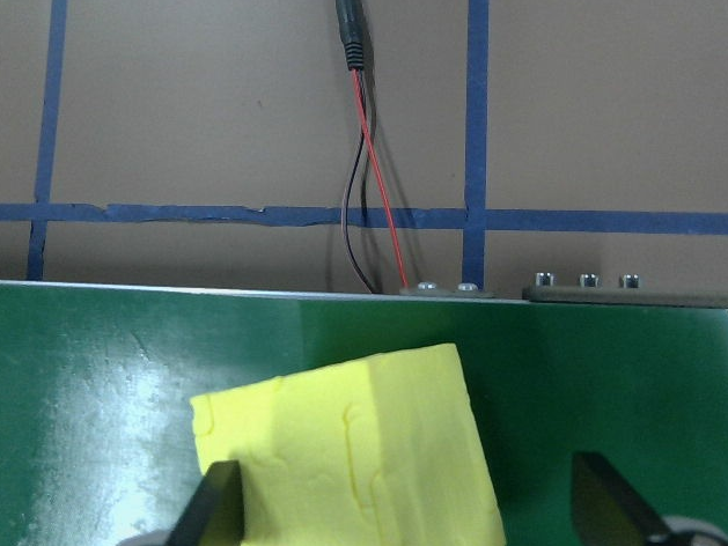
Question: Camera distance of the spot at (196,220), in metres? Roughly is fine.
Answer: 0.28 m

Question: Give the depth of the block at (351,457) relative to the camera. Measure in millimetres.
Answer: 133 mm

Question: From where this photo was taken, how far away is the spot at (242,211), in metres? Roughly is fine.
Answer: 0.28 m

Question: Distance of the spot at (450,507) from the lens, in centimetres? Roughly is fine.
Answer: 14 cm

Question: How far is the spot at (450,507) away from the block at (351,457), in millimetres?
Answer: 30 mm

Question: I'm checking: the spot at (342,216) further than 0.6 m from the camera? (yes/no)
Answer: No

